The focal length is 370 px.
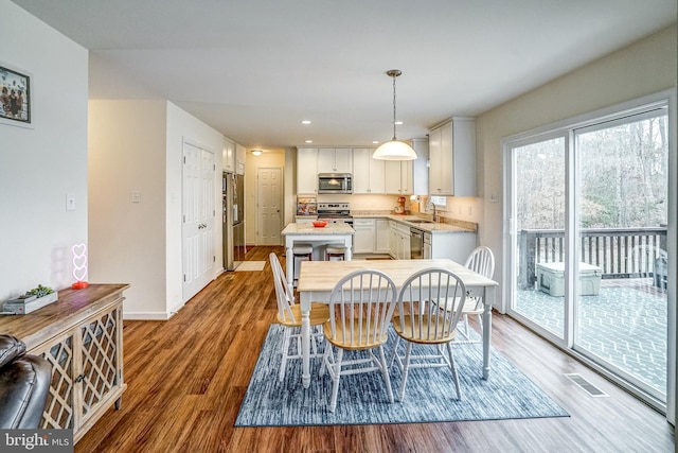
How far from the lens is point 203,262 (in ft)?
17.4

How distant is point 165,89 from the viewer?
357cm

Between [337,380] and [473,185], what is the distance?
3444 millimetres

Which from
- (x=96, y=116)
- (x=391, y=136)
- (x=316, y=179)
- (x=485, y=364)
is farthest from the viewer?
(x=316, y=179)

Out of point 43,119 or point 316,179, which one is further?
point 316,179

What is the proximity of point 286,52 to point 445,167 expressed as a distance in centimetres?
307

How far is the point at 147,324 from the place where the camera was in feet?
12.8

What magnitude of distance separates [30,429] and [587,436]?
253 centimetres

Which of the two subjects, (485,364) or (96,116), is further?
(96,116)

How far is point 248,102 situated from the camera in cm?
404

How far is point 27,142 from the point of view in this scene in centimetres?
205

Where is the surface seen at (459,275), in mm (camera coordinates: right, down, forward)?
(919, 373, 2811)

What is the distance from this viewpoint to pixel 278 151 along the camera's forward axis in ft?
30.5

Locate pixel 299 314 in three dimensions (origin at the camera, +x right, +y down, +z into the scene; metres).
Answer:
(-0.31, 0.70, 2.91)

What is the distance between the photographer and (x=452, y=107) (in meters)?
4.31

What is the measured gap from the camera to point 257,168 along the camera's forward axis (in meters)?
9.42

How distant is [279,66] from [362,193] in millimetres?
4945

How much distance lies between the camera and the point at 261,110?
14.5 ft

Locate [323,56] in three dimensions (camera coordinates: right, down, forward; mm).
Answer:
(-114, -1257, 2725)

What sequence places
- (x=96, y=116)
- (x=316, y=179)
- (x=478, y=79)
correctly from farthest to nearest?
(x=316, y=179), (x=96, y=116), (x=478, y=79)

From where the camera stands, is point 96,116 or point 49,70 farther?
point 96,116

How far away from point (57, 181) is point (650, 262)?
12.7 feet

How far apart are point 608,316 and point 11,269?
4.00m
